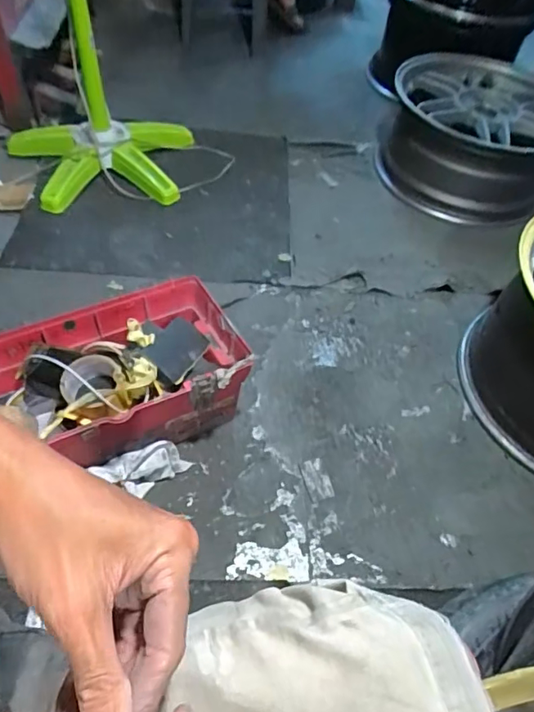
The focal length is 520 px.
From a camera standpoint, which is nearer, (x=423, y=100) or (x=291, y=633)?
(x=291, y=633)

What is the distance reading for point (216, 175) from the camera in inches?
52.42

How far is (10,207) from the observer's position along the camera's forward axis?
1219 mm

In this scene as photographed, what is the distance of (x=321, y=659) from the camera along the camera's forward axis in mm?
257

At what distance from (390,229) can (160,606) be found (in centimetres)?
115.9

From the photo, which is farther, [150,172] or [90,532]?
[150,172]

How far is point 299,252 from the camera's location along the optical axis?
3.877ft

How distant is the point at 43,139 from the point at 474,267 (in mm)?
1074

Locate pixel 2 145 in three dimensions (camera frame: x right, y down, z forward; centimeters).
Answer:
(-67.8, -53.6, 136.5)

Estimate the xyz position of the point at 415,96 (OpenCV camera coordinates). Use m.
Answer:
(0.363, -0.634, 1.320)

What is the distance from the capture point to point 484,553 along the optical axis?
2.540 feet

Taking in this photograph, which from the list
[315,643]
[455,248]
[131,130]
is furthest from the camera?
[131,130]

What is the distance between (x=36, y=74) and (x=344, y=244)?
3.474ft

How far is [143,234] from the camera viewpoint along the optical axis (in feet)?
3.89

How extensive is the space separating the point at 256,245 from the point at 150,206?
0.912ft

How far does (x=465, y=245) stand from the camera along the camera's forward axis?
1221mm

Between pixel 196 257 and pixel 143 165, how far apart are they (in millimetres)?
349

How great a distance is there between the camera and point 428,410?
93.4cm

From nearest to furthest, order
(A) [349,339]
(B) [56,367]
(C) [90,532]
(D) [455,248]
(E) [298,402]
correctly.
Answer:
(C) [90,532]
(B) [56,367]
(E) [298,402]
(A) [349,339]
(D) [455,248]

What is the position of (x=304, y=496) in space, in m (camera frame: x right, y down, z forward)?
(0.059, 0.223, 0.798)

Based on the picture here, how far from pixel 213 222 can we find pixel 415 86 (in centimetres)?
61.9

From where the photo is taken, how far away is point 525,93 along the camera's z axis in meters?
1.33

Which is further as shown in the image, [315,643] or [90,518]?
[315,643]
